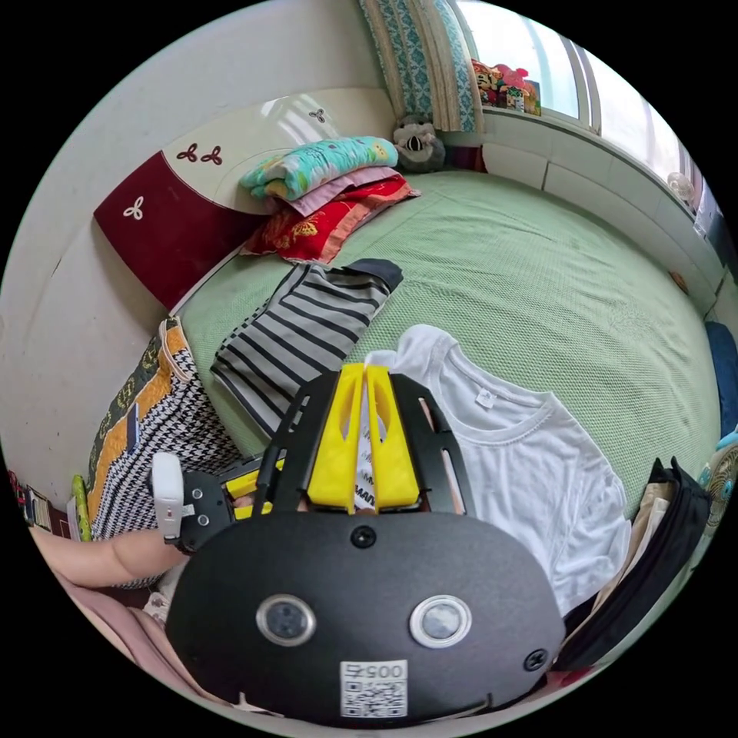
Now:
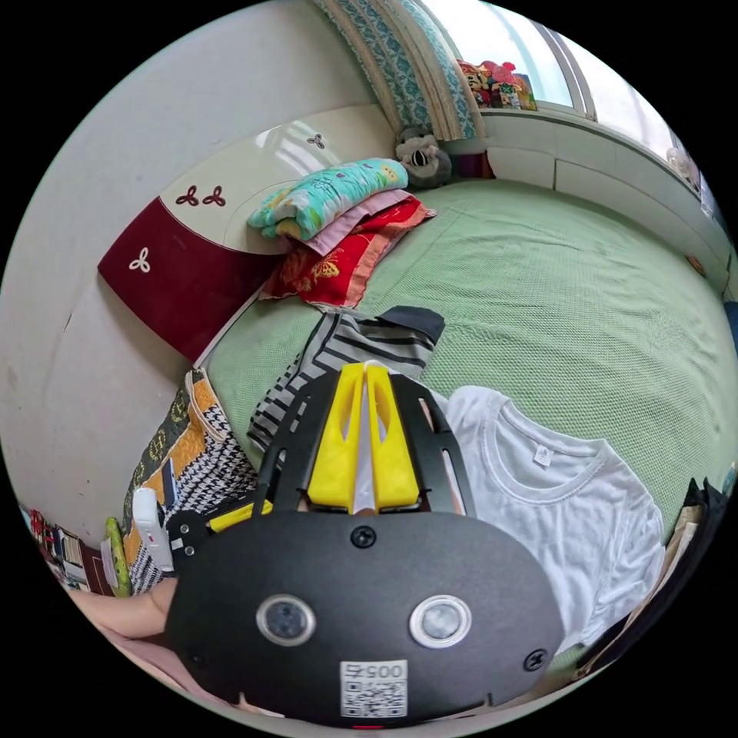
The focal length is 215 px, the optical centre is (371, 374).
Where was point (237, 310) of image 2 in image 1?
[217, 263]
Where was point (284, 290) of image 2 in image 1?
[265, 248]
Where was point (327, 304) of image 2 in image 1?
[302, 260]
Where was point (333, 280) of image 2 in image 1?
[310, 239]
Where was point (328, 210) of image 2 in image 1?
[315, 175]
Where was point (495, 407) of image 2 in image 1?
[443, 348]
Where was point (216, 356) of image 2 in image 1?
[192, 305]
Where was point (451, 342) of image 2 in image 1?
[408, 295]
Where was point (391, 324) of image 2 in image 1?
[354, 273]
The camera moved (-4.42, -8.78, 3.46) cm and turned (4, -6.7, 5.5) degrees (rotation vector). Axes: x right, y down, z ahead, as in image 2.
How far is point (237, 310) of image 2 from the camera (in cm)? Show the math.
In image 1: (217, 263)
Lens distortion: too large to triangulate
Depth by eye: about 76.0 cm
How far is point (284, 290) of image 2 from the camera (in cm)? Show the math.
In image 1: (265, 248)
Lens distortion: too large to triangulate
Depth by eye: about 76.3 cm
